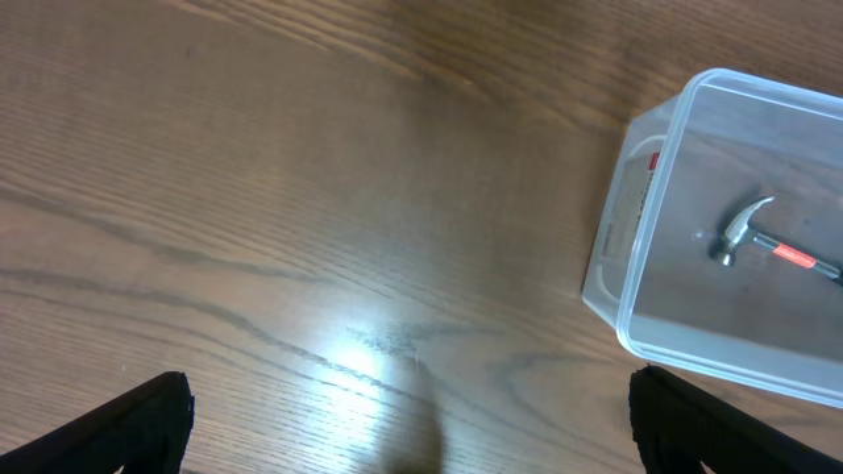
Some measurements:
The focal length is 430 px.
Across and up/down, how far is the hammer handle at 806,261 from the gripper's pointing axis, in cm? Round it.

33 centimeters to the right, then 10 centimeters down.

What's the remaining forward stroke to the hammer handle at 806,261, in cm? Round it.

25 centimeters.

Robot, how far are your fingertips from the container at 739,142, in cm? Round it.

39 centimeters.

